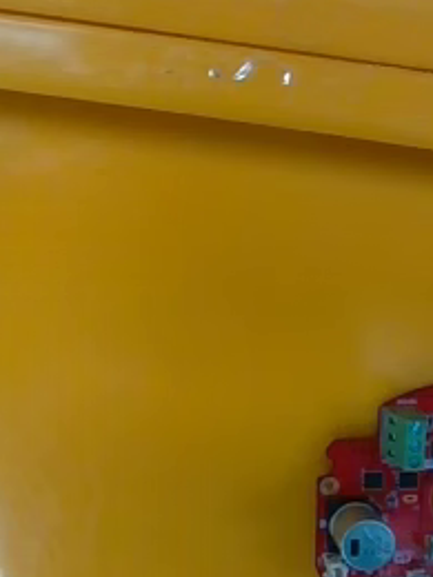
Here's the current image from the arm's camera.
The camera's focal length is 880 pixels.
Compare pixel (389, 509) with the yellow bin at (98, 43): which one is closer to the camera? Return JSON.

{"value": "yellow bin at (98, 43)"}

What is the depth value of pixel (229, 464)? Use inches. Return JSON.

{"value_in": 11.1}

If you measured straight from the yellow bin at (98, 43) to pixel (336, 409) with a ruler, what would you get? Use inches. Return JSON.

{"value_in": 5.8}

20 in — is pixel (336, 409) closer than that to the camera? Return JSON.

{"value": true}

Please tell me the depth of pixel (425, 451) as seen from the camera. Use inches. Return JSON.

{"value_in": 11.0}

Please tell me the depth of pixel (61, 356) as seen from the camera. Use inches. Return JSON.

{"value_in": 10.4}

